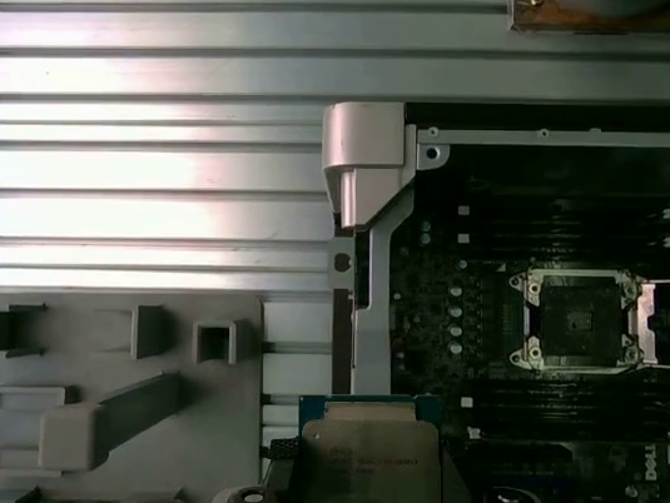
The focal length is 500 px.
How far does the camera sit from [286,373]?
0.382 m

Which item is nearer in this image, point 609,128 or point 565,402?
point 609,128

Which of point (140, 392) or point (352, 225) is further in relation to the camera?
point (140, 392)

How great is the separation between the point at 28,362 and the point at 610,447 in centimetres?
44.1

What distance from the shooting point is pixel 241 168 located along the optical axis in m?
0.400

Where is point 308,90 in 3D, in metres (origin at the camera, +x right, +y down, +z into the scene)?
(-0.021, -0.130, 0.406)

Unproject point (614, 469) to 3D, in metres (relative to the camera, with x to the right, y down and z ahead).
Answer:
(0.200, 0.157, 0.346)

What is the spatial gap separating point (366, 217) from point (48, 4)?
0.377 meters

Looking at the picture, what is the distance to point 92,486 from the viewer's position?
1.216 ft

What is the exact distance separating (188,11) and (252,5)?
0.054 m

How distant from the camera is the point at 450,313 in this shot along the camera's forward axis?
354 millimetres

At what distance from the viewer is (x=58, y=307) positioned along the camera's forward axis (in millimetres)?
388

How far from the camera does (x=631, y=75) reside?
0.399 meters

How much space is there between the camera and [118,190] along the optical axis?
1.320 feet

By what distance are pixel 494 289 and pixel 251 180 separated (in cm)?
20.5

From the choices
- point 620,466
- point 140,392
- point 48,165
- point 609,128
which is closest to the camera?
point 609,128

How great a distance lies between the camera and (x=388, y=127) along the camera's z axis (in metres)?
0.223
